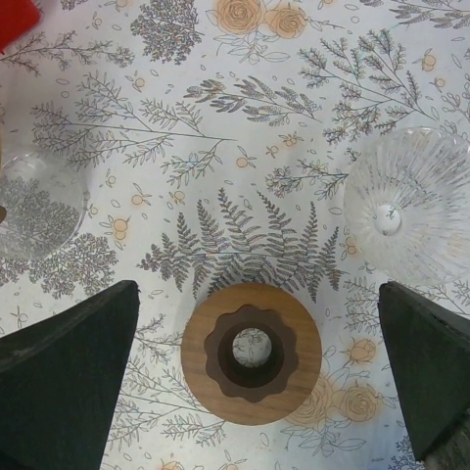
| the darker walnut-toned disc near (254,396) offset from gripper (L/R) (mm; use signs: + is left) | 3 |
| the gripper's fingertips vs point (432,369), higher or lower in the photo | higher |
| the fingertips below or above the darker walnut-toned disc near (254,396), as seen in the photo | above |
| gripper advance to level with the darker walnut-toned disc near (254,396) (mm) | 24 |
